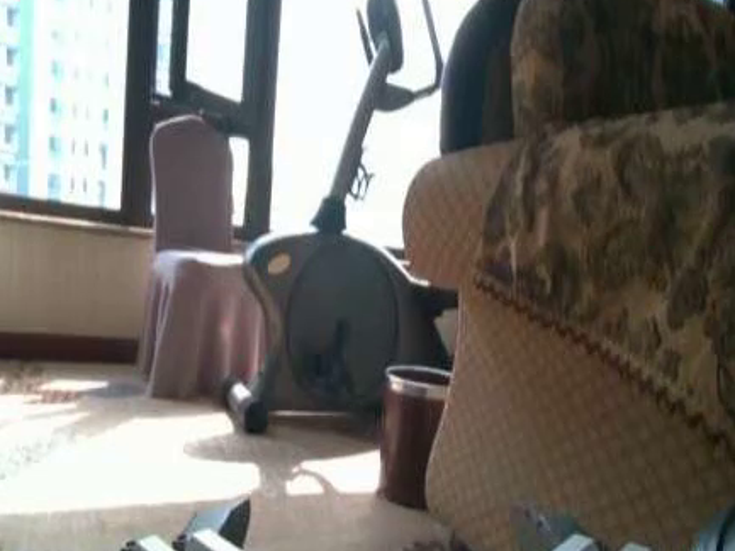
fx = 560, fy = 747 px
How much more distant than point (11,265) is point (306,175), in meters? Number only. 0.56
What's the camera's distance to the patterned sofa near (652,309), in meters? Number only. 0.61
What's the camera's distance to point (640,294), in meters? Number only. 0.64
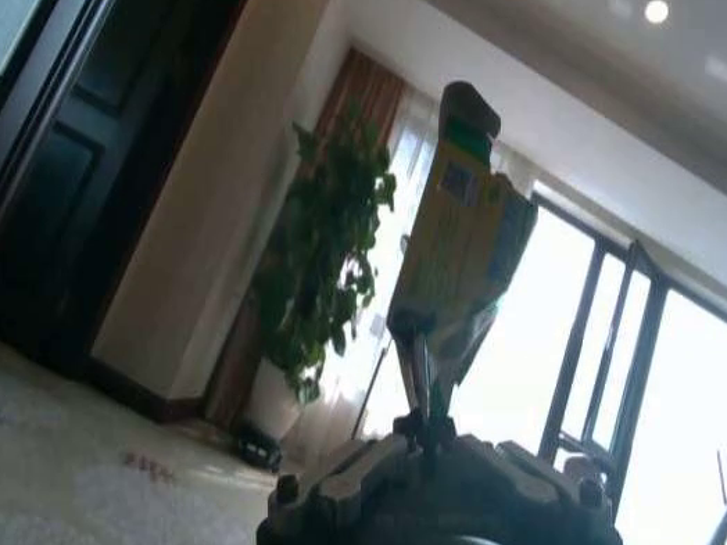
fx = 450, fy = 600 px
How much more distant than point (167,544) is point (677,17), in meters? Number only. 1.11
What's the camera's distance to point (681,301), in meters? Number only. 3.56
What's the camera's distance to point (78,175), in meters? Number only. 2.36
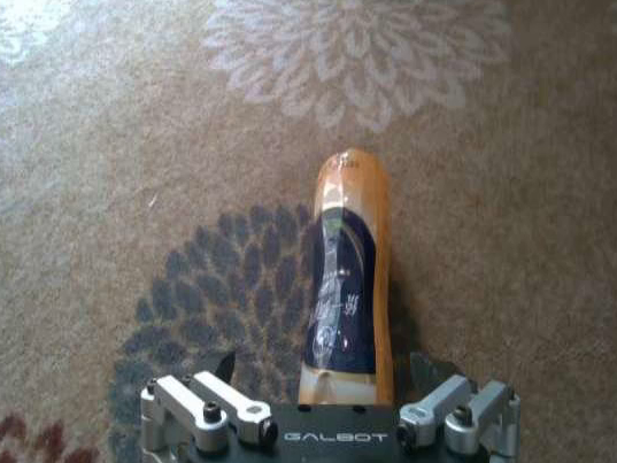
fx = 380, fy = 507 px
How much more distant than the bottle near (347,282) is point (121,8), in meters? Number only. 0.38
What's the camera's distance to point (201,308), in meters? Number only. 0.34
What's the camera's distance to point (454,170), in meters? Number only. 0.41
